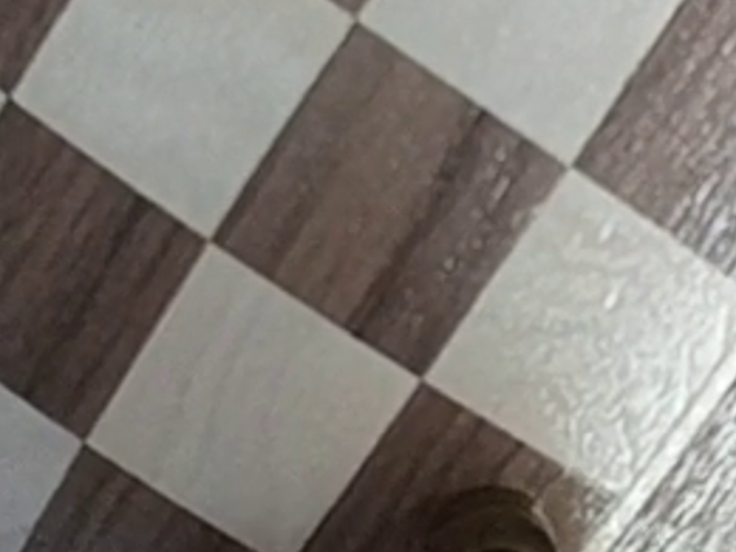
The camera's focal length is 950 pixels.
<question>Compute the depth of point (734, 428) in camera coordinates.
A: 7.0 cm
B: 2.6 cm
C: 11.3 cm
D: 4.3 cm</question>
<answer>C</answer>
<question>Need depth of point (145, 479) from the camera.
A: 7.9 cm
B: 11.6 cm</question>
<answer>B</answer>
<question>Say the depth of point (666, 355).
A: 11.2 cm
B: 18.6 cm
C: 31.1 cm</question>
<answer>A</answer>
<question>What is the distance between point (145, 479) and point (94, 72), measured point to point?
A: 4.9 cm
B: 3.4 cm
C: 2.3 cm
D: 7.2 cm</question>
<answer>A</answer>
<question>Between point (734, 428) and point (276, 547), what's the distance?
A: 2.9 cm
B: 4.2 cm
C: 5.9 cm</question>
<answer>C</answer>
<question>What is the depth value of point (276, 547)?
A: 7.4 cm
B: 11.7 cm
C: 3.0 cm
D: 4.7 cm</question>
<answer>B</answer>
